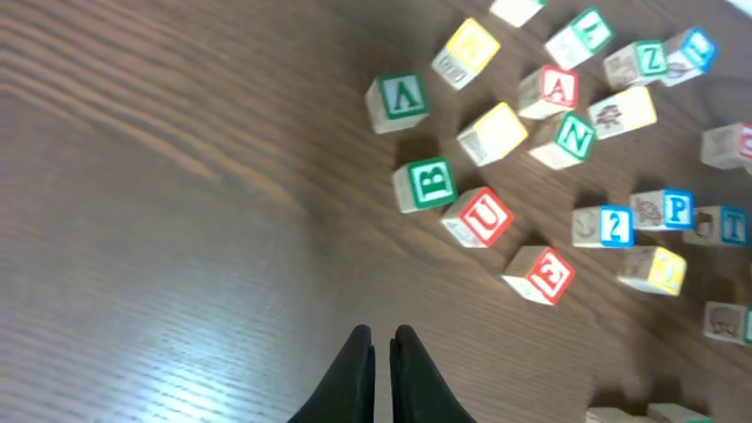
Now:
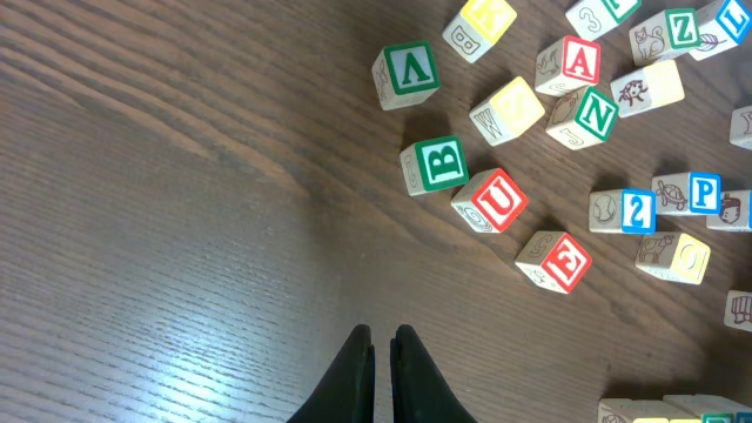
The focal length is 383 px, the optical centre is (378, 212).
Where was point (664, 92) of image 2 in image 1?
[637, 116]
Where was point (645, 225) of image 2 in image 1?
[624, 239]
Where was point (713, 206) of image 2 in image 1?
[687, 221]
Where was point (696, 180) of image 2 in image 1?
[669, 197]
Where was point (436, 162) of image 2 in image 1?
[426, 182]
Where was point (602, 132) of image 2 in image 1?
[580, 153]
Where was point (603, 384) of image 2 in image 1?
[589, 393]
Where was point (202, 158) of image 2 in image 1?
[207, 178]
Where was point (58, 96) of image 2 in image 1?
[74, 122]
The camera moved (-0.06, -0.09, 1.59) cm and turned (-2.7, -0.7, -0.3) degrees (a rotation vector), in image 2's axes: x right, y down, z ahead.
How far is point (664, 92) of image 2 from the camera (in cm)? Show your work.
Match in image 1: (637, 116)
Lens distortion: small
With the camera's turn undone = (637, 116) rotated by (2.7, 0.7, 0.3) degrees = (648, 97)
Shift in x = 648 − 664 = -16 px
Pixels from centre = 648 − 378 = 270 px
Depth = (focal length × move right − pixels from centre × move ahead) ÷ shift = (383 × (-0.06) − 270 × 1.59) ÷ (-16) = (-22.98 − 429.3) ÷ (-16) = -452.28 ÷ (-16) = 28.3 cm
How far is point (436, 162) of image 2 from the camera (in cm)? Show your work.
Match in image 1: (426, 182)
Lens distortion: small
With the camera's turn undone = (426, 182) rotated by (2.7, 0.7, 0.3) degrees = (431, 164)
Shift in x = 431 − 436 = -5 px, too small to triangulate
Estimated depth ≈ 22.9 cm
